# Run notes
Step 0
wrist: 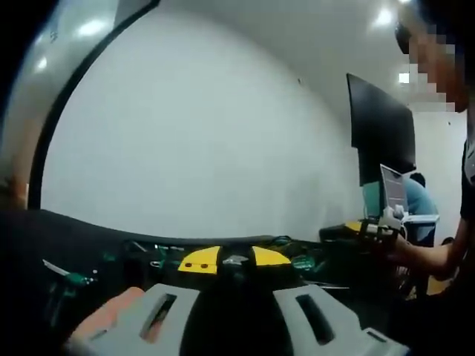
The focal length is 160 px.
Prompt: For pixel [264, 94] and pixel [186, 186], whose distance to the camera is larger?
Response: pixel [264, 94]

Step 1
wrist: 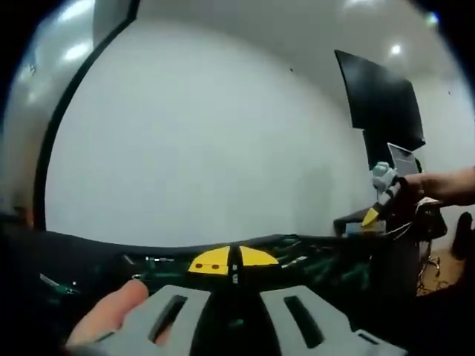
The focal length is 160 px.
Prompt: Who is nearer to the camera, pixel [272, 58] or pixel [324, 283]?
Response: pixel [324, 283]

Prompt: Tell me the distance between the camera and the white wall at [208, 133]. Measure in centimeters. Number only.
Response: 73.1

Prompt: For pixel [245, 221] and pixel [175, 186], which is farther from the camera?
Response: pixel [245, 221]

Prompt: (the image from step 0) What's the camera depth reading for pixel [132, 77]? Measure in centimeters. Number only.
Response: 50.3

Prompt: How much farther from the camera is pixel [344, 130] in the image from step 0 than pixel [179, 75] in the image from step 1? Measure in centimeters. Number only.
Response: 149.2

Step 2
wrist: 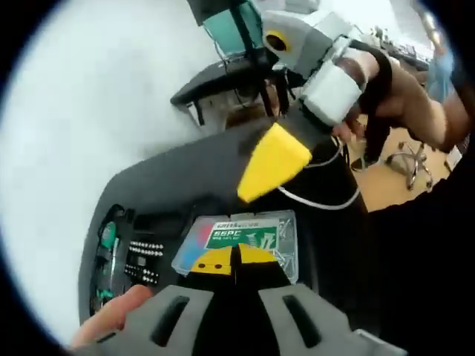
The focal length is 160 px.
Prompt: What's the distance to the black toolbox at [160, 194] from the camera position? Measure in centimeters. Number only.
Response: 22.9

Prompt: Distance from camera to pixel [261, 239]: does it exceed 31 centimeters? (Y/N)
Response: N

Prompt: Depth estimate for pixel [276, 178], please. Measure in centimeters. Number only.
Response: 8.4

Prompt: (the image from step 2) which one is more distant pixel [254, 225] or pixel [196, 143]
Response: pixel [196, 143]

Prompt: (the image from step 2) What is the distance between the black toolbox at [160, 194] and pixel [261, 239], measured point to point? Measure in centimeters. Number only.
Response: 17.9

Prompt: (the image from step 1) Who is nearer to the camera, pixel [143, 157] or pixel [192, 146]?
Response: pixel [143, 157]

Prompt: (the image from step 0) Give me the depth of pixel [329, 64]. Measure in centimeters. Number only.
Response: 122.1

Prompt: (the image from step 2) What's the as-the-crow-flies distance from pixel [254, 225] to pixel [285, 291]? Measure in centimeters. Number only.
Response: 9.1

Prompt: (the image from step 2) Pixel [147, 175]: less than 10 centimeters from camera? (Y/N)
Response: N

